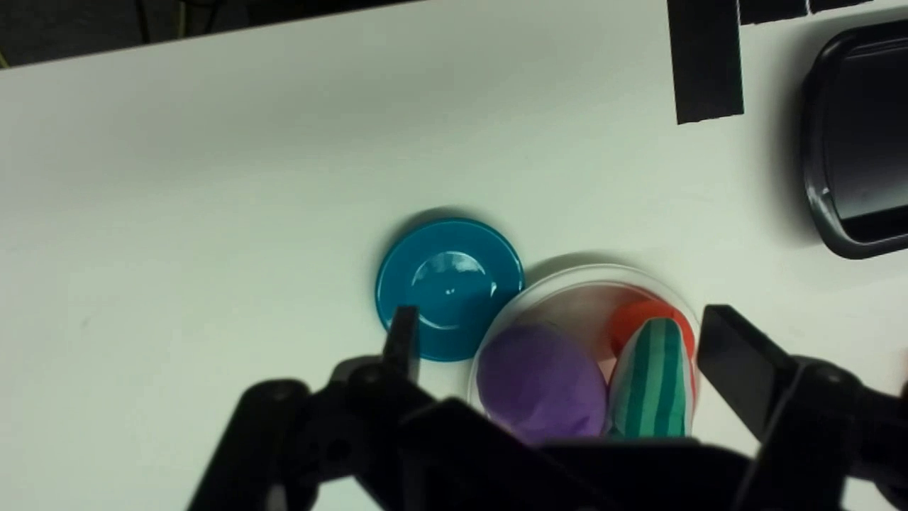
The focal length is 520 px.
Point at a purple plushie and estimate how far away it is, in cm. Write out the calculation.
Position in the image: (538, 382)
Opposite edges: (477, 389), (602, 375)
Span in the image = √((602 - 477)² + (389 - 375)²) = 126 px
True span ≈ 7.6 cm
Depth = focal length × true span / span in the image = 520 × 7.6 / 126 = 31.4 cm
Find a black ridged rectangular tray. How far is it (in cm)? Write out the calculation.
Position in the image: (815, 192)
Opposite edges: (853, 28), (853, 259)
Span in the image = 259 - 28 = 231 px
True span ≈ 15.4 cm
Depth = focal length × true span / span in the image = 520 × 15.4 / 231 = 34.7 cm
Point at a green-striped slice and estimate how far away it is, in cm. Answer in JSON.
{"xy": [652, 375], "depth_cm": 29.2}
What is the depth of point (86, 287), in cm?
32.3
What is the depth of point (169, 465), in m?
0.35
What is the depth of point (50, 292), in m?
0.32
